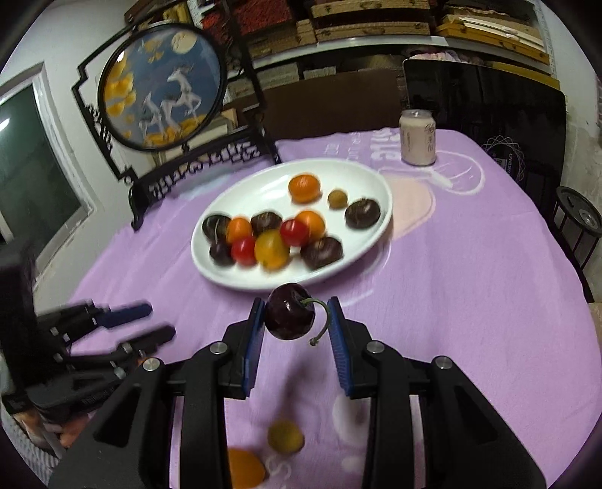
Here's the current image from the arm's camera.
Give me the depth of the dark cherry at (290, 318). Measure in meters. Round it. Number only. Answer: 0.11
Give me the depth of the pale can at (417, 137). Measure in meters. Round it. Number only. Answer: 0.31
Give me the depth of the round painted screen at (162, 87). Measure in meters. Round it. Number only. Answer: 0.34
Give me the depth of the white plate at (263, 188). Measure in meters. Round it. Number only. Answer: 0.37
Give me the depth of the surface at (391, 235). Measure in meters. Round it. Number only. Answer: 0.24
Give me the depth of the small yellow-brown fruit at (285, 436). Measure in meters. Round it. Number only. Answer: 0.12
